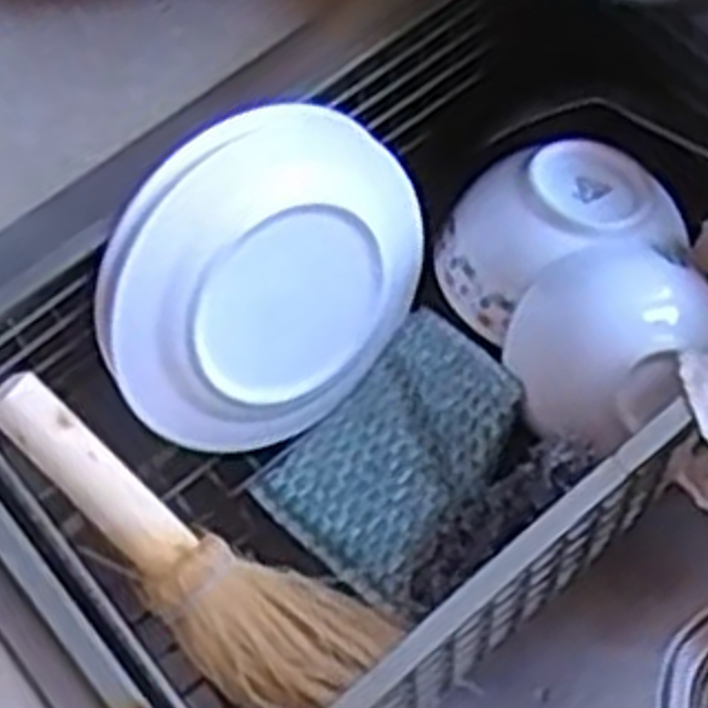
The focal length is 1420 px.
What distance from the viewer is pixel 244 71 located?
23.91 inches

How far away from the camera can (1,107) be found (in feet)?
1.984

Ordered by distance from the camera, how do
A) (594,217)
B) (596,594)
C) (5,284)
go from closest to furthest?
(5,284), (594,217), (596,594)

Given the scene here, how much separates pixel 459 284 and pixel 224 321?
11.1 cm

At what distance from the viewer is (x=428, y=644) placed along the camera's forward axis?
48.3 cm

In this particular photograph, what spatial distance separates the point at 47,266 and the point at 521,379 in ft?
0.657

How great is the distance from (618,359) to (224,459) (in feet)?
0.620

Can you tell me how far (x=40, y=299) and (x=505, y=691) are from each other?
0.277m

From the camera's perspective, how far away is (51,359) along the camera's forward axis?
601 millimetres

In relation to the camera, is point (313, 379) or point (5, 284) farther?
point (313, 379)

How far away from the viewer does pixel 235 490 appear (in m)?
0.646

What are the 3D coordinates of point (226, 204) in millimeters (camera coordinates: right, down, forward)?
(-50, -59, 560)

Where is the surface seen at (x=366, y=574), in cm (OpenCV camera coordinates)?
(0.5, 9.3, 61.3)

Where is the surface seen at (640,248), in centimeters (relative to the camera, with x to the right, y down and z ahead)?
(12.1, -4.4, 59.6)

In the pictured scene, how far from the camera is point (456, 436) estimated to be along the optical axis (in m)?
0.614

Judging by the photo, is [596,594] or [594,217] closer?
[594,217]

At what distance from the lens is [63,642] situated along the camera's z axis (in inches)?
19.56

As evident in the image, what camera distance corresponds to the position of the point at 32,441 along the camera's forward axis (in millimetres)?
580

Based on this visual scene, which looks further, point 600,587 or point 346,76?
point 600,587

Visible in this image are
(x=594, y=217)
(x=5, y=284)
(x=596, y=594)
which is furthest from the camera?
(x=596, y=594)

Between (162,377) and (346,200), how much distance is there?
10.6 centimetres

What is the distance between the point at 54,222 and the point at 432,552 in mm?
206

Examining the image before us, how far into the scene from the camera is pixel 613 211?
617 mm
